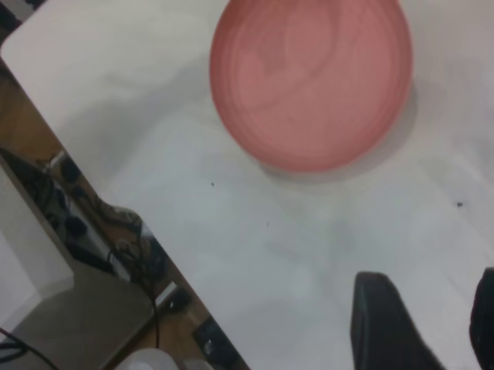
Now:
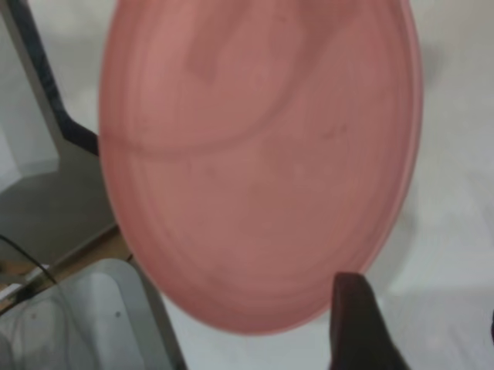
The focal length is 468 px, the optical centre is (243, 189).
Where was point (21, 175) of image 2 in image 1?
[42, 296]
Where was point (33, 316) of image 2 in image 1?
out of view
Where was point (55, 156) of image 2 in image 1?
[70, 274]
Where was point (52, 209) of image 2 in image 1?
[70, 329]
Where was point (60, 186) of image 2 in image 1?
[76, 303]
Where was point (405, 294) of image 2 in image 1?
[404, 259]
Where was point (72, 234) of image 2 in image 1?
[90, 356]
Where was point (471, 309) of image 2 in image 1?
[455, 255]
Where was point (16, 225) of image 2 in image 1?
[39, 351]
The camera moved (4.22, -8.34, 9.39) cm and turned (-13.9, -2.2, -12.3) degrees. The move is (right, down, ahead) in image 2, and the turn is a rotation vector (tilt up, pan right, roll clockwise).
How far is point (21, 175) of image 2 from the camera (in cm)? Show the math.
In image 1: (42, 296)
Lens distortion: small
Corrected for the turn = (42, 296) rotated by (13.9, 2.2, 12.3) degrees = (60, 139)
Disparity in x = 60 - 21 = 39 px
Pixels from centre = 60 - 243 = -183 px
Depth = (focal length * move right - pixels from centre * move ahead) / disparity = (468 * 4.22 - (-183) * 9.39) / 39 = (1974.96 - (-1718.37)) / 39 = 3693.33 / 39 = 94.7 cm
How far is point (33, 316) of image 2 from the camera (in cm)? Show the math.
In image 1: out of view, so can't triangulate
Estimated depth ≈ 78.6 cm
